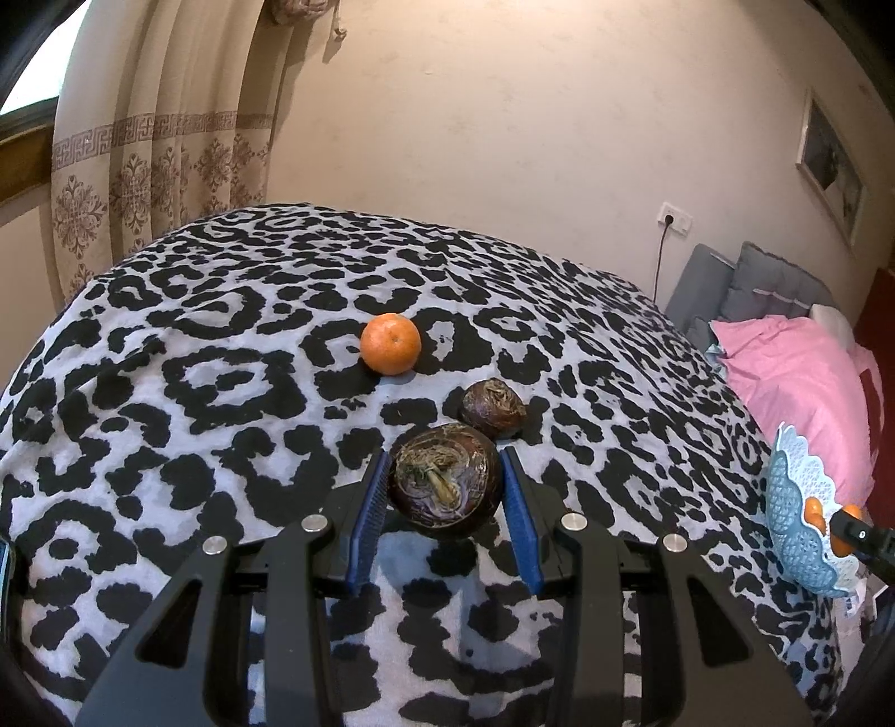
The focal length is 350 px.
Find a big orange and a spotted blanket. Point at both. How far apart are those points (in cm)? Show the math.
Big orange: at (390, 339), depth ≈ 21.1 cm
Spotted blanket: at (200, 395), depth ≈ 16.6 cm
Difference across the image ≈ 11.5 cm
Depth difference = 21.1 - 16.6 = 4.5 cm
Straight-line distance = sqrt(difference across the image^2 + depth difference^2) = sqrt(11.5^2 + 4.5^2) = 12.3 cm
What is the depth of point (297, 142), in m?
0.922
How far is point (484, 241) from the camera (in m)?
0.480
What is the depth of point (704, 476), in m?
0.222
